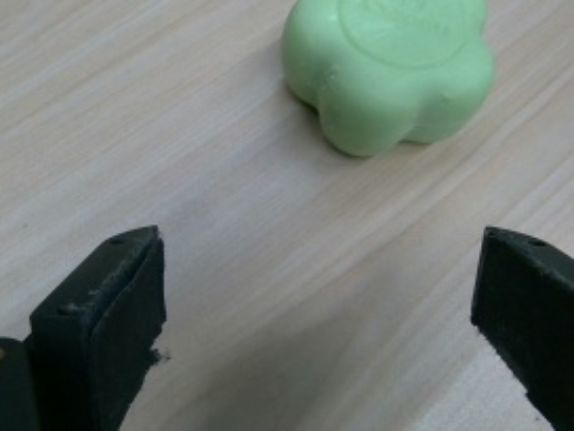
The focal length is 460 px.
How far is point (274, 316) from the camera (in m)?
0.14
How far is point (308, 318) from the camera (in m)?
0.14
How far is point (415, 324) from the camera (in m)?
0.14
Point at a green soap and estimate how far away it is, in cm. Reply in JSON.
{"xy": [385, 53], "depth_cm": 12.7}
